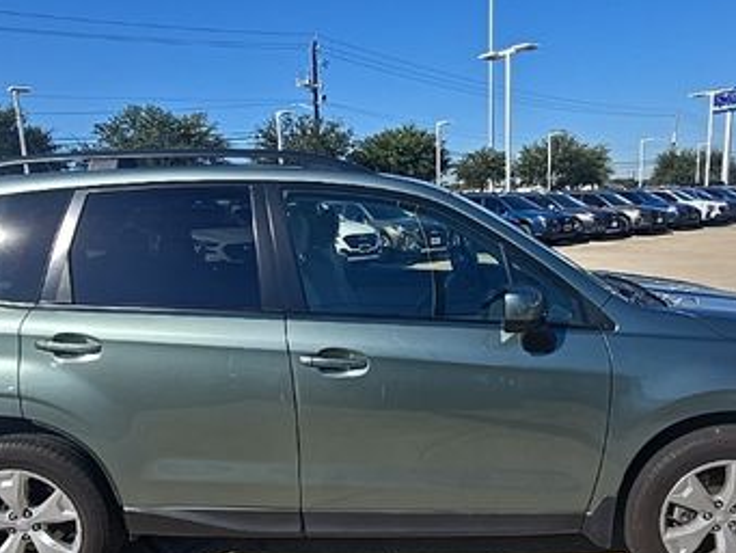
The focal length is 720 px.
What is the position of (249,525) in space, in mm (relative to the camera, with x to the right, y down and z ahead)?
(-495, 1043, 2957)

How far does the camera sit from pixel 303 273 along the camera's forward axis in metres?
3.00

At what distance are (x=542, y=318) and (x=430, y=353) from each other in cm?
46

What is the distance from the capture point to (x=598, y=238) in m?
25.5

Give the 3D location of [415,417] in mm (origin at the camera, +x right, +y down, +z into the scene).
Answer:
(190, 567, 2859)

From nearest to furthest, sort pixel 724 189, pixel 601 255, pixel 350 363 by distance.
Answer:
pixel 350 363 < pixel 601 255 < pixel 724 189

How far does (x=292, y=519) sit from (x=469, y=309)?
1.14 meters

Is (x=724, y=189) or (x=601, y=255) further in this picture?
(x=724, y=189)

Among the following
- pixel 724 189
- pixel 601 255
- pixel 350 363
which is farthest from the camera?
pixel 724 189

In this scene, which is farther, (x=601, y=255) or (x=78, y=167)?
(x=601, y=255)

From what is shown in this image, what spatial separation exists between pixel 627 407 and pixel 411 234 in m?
1.18

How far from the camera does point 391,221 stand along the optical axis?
325 centimetres

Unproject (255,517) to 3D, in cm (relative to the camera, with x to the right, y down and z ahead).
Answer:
(-47, 100, 295)

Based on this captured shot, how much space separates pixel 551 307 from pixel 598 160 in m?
81.5

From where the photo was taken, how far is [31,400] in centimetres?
291

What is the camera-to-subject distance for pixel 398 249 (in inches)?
131

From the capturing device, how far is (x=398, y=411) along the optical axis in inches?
112

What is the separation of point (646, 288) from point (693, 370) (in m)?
0.88

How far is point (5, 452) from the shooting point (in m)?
2.94

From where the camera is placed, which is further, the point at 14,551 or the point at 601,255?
the point at 601,255

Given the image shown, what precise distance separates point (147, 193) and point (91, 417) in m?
0.96

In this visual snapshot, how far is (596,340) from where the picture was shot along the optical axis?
290 centimetres

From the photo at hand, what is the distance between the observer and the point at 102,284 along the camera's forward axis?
9.79ft
